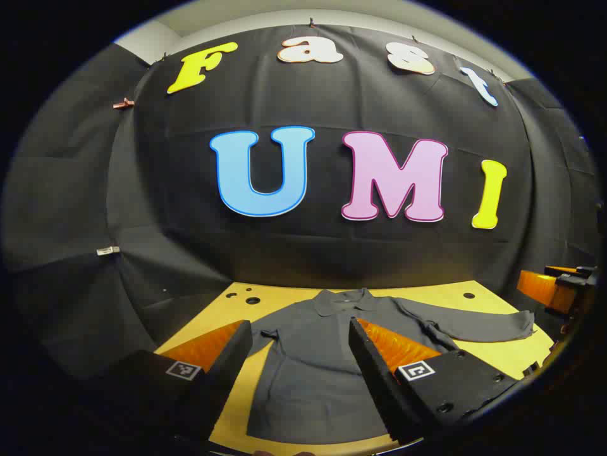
[INFO] closer to viewer the spot at pixel (353, 313) vs the spot at pixel (179, 298): The spot at pixel (353, 313).
[INFO] excess range of the spot at pixel (444, 283) relative to the spot at pixel (463, 304): 6.6 in.
[INFO] depth of the spot at pixel (262, 123): 21.6 in.
[INFO] dist the spot at pixel (262, 123) to the spot at pixel (179, 298): 33.1 in.
[INFO] sensor-to-spot at pixel (454, 218) distance: 22.6 in.
[INFO] point-to-point distance the spot at pixel (461, 211)–the spot at pixel (454, 218): 1.7 in.
[INFO] direct distance the spot at pixel (463, 304)–the spot at pixel (353, 313): 16.9 in.
